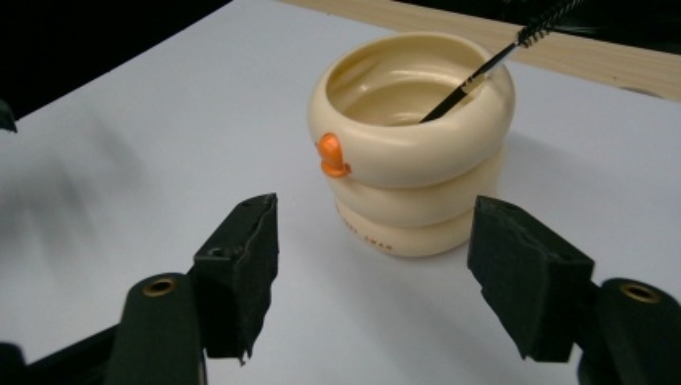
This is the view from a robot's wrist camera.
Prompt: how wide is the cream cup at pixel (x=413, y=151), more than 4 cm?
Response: Yes

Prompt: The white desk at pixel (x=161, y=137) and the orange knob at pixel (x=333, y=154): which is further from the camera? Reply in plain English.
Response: Comparing the white desk at pixel (x=161, y=137) with the orange knob at pixel (x=333, y=154), the object at greater depth is the white desk.

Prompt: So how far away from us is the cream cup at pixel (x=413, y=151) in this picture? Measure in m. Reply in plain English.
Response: The cream cup at pixel (x=413, y=151) is at a depth of 0.151 m.

